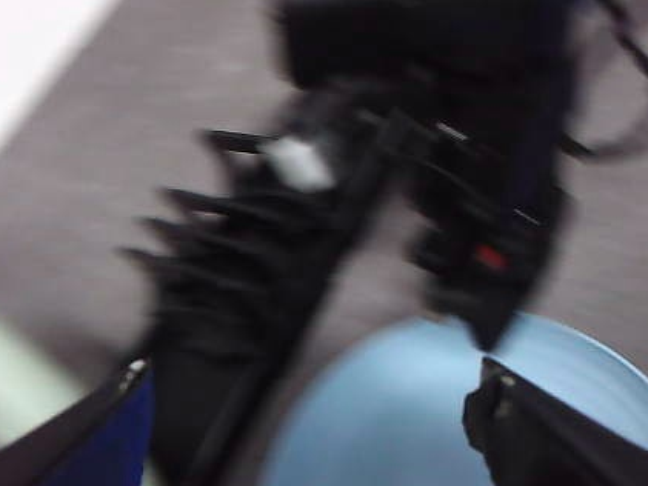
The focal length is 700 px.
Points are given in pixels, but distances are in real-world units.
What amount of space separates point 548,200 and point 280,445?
0.233 m

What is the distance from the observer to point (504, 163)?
24.8 centimetres

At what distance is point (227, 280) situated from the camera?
0.403 m

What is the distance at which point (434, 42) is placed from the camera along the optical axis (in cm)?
22.0

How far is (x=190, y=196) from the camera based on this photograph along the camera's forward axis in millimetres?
462

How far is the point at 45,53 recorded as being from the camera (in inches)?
30.78

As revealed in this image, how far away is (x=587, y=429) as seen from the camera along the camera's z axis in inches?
3.96

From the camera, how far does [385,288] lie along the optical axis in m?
0.438

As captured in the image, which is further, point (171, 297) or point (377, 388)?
point (171, 297)

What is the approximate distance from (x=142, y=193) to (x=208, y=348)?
210 millimetres

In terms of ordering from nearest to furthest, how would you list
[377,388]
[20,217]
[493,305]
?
[493,305], [377,388], [20,217]

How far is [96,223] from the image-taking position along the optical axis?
615mm

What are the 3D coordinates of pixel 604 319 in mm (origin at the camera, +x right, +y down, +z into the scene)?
(143, 39, 361)

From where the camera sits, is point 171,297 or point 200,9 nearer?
point 171,297

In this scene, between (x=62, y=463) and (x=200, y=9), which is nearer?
(x=62, y=463)

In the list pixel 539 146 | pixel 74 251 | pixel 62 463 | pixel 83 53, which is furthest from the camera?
pixel 83 53

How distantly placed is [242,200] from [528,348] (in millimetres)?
191

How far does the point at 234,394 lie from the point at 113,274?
0.193 metres

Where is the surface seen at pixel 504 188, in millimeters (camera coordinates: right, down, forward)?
(64, -19, 250)

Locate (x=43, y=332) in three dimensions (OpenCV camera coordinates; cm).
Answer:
(-22.9, 7.4, 57.1)

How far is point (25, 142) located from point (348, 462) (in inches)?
21.46

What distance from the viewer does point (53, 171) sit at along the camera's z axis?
695mm

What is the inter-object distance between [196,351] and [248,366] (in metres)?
0.042
